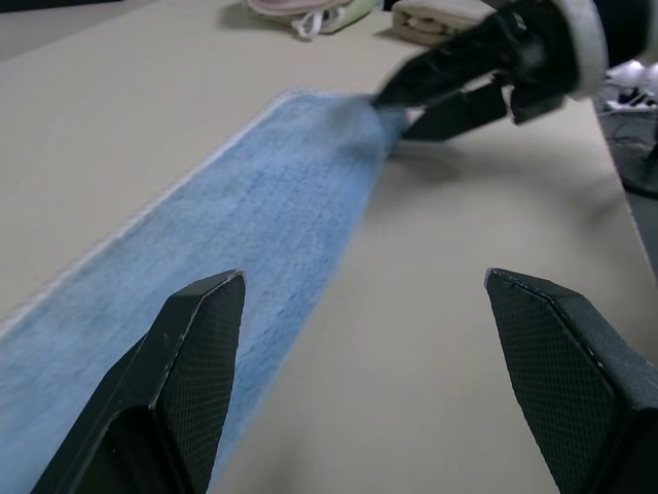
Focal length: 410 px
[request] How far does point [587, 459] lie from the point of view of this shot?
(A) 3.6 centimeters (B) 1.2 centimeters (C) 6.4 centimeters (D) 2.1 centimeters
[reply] (C)
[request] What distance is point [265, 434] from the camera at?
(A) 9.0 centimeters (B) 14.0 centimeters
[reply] (B)
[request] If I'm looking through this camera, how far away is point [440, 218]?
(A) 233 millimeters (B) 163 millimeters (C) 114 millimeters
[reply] (A)
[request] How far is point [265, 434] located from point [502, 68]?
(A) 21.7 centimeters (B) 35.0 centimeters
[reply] (A)
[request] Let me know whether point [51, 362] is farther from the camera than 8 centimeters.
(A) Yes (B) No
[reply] (A)
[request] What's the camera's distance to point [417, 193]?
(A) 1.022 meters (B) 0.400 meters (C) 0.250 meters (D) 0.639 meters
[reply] (C)
